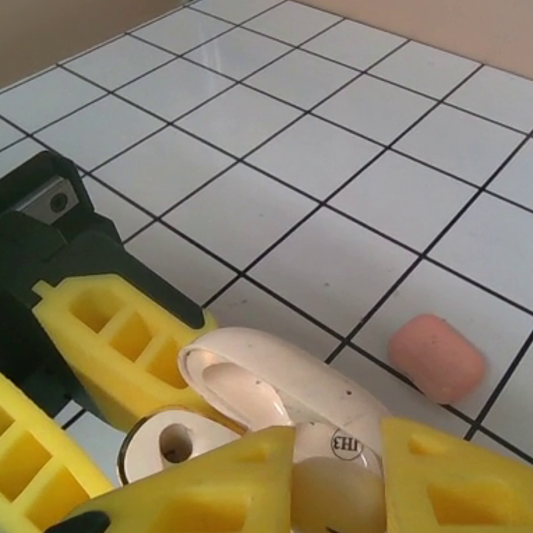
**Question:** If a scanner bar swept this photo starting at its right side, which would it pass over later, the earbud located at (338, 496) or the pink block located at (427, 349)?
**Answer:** The earbud

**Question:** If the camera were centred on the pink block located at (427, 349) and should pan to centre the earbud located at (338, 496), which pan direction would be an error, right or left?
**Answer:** Right

